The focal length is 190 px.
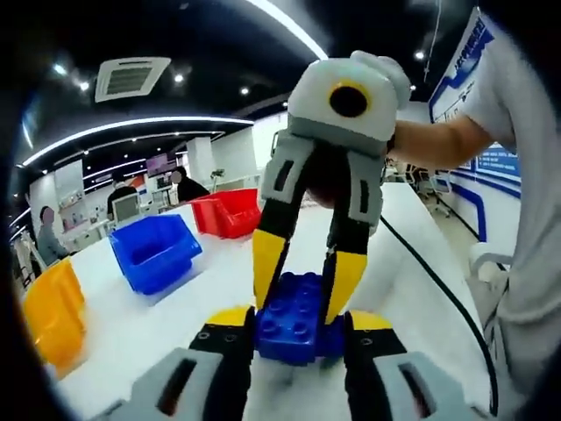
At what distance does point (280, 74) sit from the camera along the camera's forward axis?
258.4cm

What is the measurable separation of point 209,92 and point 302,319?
4069 millimetres

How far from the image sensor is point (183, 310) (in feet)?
0.499

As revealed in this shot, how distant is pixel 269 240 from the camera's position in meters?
0.108

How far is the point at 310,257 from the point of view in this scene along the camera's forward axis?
238 mm

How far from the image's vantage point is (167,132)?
12.064 feet

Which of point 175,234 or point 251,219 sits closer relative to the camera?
point 175,234

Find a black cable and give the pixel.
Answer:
(445, 290)

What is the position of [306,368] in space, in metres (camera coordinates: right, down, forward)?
(0.008, 0.092, 0.093)

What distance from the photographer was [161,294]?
6.98 inches

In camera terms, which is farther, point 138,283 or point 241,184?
point 241,184

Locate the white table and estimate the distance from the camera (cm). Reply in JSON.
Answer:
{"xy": [175, 324], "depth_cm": 13.2}

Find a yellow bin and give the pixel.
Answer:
(53, 316)

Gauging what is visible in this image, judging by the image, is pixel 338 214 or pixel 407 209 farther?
pixel 407 209

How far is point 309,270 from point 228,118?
5.179 metres

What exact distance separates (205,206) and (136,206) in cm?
244.1

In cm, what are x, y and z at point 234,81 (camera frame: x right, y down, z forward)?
(-109.7, -269.4, 251.4)

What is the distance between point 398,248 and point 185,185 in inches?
101.05

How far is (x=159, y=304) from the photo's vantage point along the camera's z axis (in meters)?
0.158

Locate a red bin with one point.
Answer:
[228, 210]

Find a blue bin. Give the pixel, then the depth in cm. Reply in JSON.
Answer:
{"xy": [153, 250], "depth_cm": 27.5}

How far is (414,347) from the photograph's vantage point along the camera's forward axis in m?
0.087
